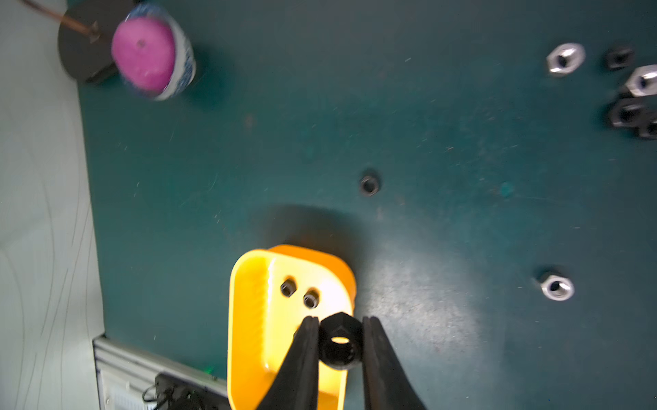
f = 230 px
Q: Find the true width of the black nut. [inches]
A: 0.6
